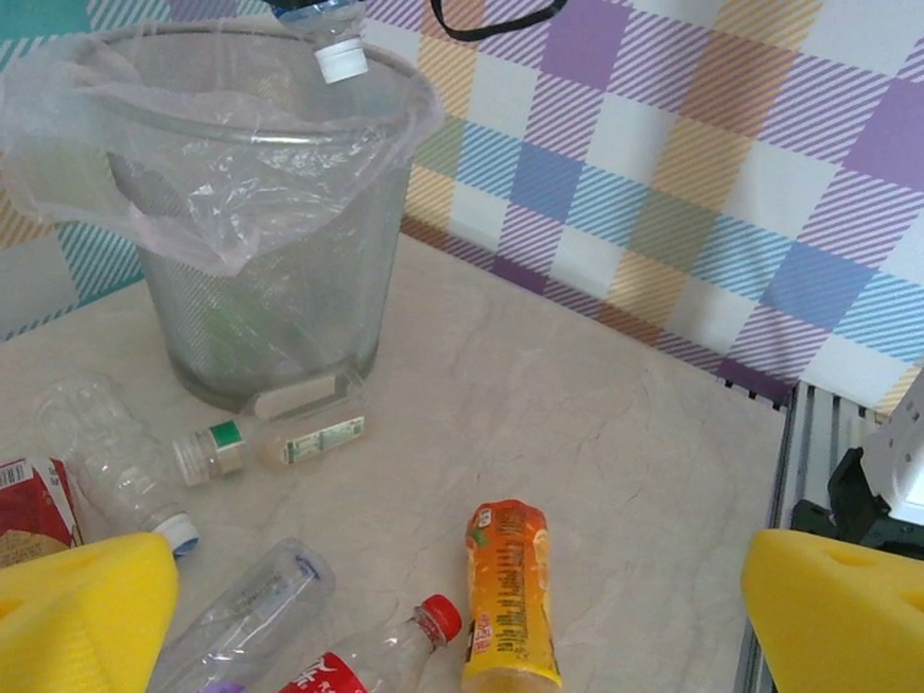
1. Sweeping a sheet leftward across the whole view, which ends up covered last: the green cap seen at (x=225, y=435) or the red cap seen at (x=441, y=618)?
the green cap
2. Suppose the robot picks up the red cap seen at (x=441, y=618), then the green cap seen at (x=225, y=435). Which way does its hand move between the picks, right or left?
left
